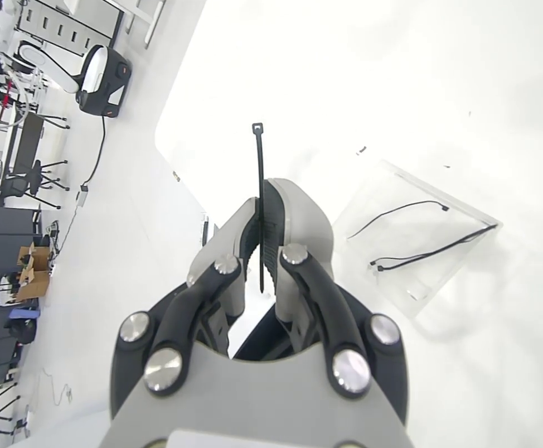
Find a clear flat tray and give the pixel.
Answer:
(432,274)

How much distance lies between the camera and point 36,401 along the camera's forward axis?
10.867ft

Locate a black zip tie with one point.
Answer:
[258, 162]

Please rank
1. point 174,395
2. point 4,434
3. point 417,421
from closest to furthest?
1. point 174,395
2. point 417,421
3. point 4,434

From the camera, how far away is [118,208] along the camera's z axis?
2.32 meters

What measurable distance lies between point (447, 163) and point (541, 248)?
3.29 inches

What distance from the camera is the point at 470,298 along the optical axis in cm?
21.0

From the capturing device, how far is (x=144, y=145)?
206.2 centimetres

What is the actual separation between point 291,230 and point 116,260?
103.11 inches

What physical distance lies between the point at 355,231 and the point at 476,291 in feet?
0.33

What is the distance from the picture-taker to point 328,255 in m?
0.10

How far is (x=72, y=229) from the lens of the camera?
3209mm

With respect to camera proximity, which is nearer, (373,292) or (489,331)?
(489,331)

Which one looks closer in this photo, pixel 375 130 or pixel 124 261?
pixel 375 130

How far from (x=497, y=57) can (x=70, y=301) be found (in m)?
3.93

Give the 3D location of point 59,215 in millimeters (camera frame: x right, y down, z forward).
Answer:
(-3169, -144, 3588)

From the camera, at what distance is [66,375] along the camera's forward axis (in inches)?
108.46

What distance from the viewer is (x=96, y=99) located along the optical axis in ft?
7.24

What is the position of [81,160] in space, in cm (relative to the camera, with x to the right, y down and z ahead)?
(-255.9, -86.4, 313.3)
